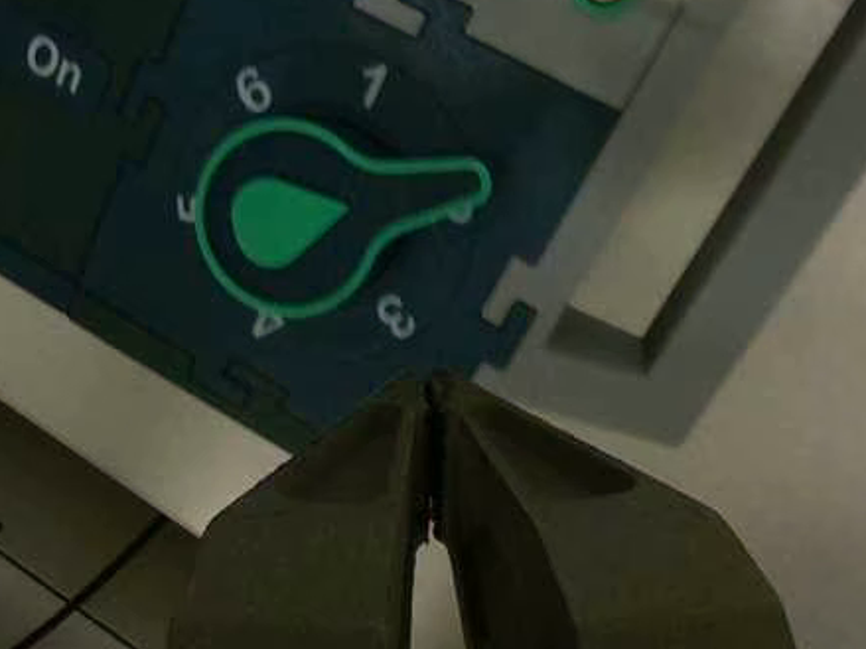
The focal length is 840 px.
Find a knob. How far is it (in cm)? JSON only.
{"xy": [308, 221], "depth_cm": 17.8}
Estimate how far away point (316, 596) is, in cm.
7.2
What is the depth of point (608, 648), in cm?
6.9
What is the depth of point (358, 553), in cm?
7.7
